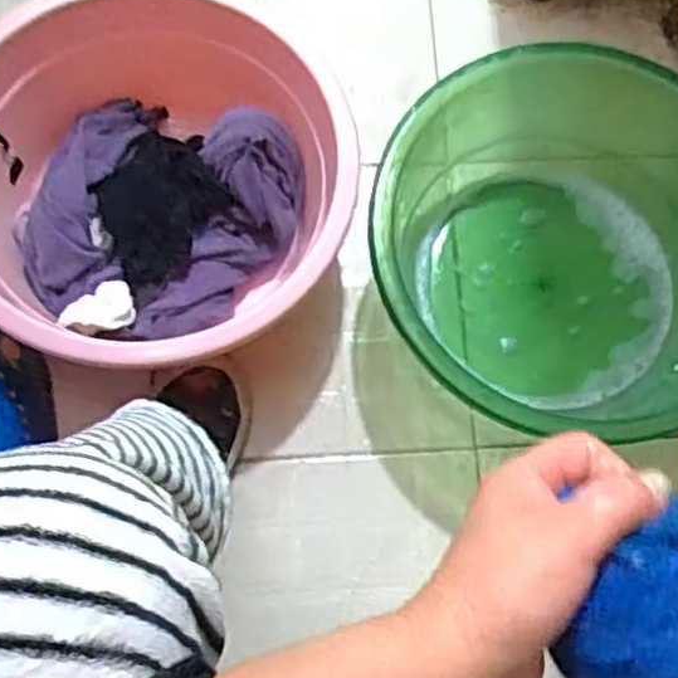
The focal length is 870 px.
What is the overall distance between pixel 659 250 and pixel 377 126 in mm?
313

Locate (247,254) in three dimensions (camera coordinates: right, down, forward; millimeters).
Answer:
(-86, -79, 823)

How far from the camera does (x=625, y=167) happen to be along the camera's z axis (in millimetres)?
876

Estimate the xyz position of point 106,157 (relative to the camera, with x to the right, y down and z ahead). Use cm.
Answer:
(-21.6, -16.8, 81.9)

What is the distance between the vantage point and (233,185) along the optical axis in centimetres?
79.0

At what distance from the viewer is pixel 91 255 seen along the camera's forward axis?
77.5 cm

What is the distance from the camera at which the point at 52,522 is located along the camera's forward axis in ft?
1.07

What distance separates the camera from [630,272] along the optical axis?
2.859ft

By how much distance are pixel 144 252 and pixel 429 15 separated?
0.42m

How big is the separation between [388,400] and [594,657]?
1.697 ft

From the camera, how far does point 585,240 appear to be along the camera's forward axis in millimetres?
879

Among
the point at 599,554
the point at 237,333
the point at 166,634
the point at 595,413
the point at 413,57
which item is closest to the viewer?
the point at 599,554

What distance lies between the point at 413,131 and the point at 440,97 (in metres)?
0.04

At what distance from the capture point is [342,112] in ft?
2.47

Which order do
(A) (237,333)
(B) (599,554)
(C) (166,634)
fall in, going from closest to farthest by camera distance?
1. (B) (599,554)
2. (C) (166,634)
3. (A) (237,333)

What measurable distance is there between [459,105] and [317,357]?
269 millimetres

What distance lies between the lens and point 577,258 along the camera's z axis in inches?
34.36

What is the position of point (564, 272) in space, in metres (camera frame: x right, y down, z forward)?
(0.225, -0.066, 0.869)

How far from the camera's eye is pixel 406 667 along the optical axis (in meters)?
0.28

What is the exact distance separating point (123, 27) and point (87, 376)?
1.059 ft

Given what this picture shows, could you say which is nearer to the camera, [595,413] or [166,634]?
[166,634]

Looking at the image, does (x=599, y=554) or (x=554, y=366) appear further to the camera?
(x=554, y=366)

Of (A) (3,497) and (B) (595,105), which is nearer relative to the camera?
(A) (3,497)
